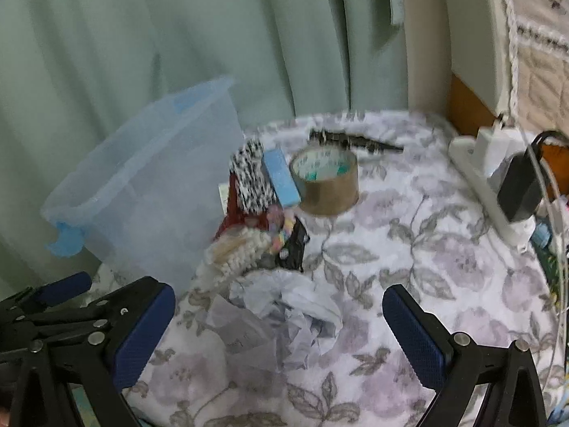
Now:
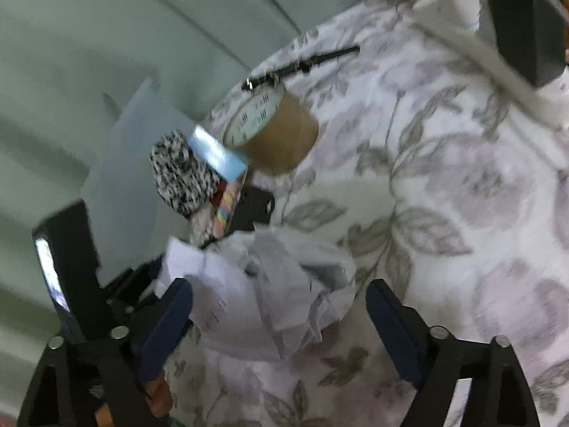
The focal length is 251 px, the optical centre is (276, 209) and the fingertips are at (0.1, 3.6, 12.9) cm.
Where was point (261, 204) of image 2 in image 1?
[302, 234]
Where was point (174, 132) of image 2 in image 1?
[260, 141]
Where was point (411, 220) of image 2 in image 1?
[423, 274]
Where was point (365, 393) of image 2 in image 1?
[386, 380]
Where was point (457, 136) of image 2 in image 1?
[456, 235]
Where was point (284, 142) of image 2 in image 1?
[341, 195]
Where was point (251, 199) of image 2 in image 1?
[299, 228]
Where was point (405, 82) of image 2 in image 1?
[430, 189]
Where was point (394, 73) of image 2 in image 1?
[423, 180]
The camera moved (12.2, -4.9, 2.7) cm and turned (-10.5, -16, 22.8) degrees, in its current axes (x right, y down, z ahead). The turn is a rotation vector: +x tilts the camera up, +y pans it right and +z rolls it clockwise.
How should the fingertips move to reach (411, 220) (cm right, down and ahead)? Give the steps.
Match in image 1: (423, 274)
Lens distortion: too large to triangulate
Depth ≈ 14.0 cm
Right of the camera ≈ 8.4 cm
Down from the camera ≈ 0.7 cm
From the fingertips = (right, down, depth) − fingertips = (8.4, 0.7, 14.0) − (0.1, 3.6, 12.9) = (8.3, -2.9, 1.1) cm
If I closed now, would that point be between the fingertips? no
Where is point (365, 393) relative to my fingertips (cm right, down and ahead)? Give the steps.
Match in image 1: (386, 380)
Lens distortion: too large to triangulate
Depth ≈ 11.1 cm
Right of the camera ≈ 5.2 cm
Down from the camera ≈ 10.8 cm
From the fingertips = (right, down, depth) − fingertips = (5.2, 10.8, 11.1) − (0.1, 3.6, 12.9) = (5.1, 7.2, -1.8) cm
If I closed now, would that point be between the fingertips? no
